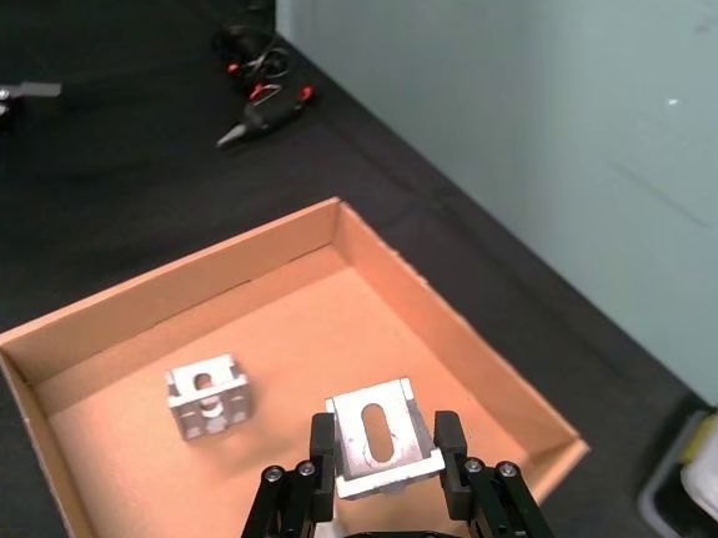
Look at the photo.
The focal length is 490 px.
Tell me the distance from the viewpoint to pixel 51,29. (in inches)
Depth: 18.2 in.

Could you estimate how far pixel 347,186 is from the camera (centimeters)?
39.3 cm or so.

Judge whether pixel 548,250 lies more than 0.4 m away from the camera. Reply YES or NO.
YES

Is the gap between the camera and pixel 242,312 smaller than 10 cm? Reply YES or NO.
NO

